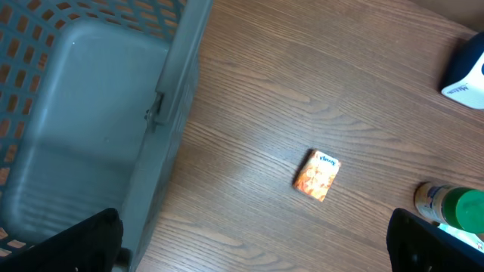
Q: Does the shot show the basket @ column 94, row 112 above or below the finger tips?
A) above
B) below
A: A) above
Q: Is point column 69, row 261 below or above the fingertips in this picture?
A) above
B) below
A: B) below
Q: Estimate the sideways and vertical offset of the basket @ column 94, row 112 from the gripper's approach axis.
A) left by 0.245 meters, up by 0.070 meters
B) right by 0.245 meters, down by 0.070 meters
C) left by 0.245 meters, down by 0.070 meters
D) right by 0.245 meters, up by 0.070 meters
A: C) left by 0.245 meters, down by 0.070 meters
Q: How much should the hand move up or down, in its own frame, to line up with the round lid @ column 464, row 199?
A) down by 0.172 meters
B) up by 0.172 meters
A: A) down by 0.172 meters
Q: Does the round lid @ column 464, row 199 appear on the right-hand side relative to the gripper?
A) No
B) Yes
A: B) Yes
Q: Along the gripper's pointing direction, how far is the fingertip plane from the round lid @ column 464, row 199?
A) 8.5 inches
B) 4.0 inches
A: A) 8.5 inches
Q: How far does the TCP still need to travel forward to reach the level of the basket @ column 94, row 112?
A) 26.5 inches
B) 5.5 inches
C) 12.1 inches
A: C) 12.1 inches
